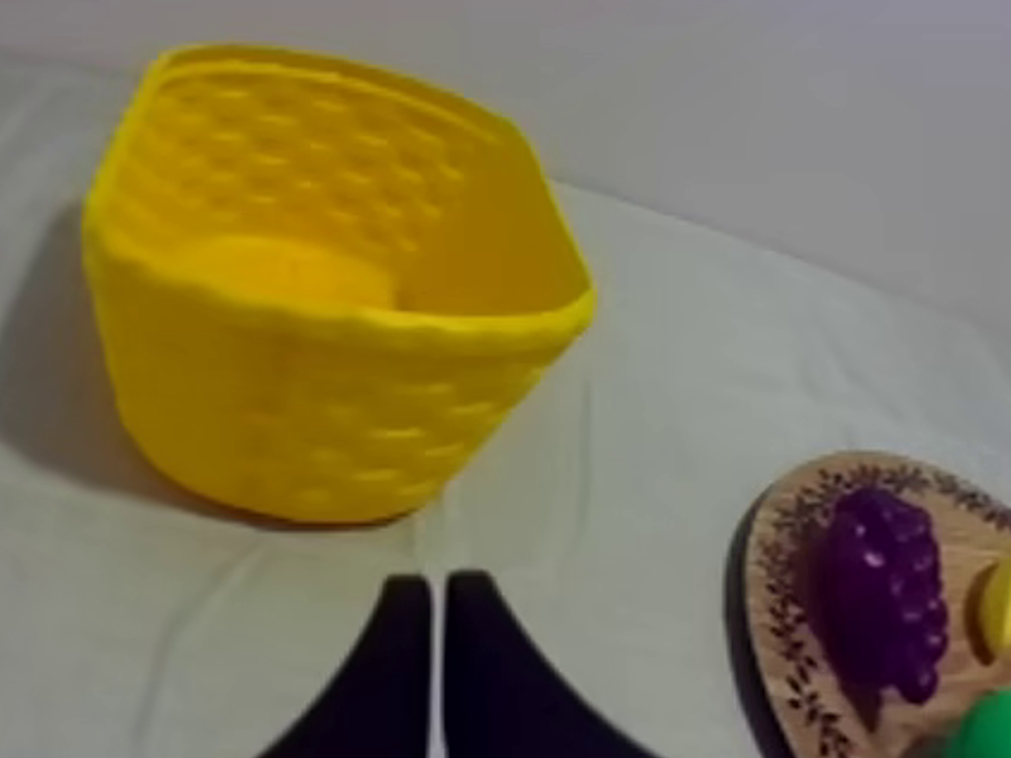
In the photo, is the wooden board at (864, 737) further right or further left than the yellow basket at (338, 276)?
Right

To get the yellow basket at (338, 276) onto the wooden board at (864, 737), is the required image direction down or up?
Down

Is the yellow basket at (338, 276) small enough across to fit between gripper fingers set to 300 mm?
Yep

